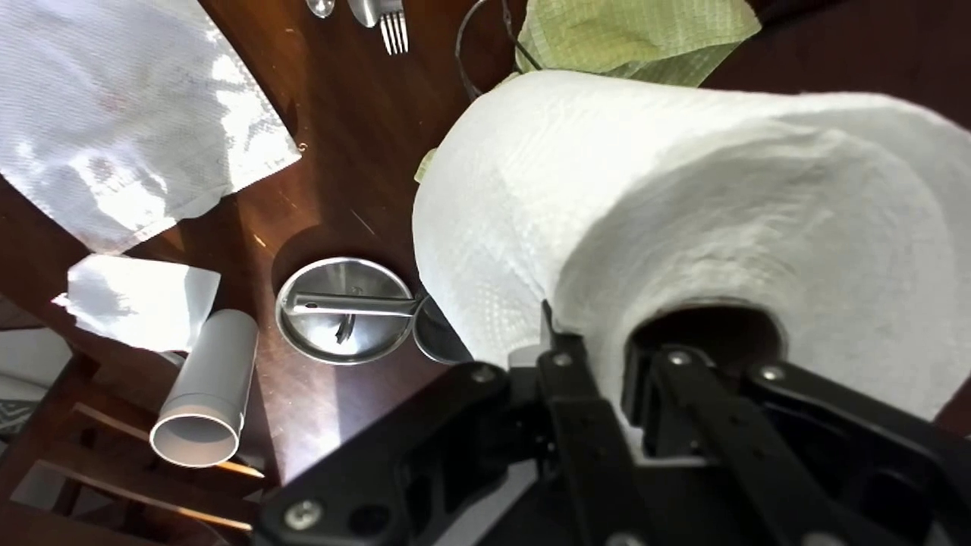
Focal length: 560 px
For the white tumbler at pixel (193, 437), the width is 87 mm.
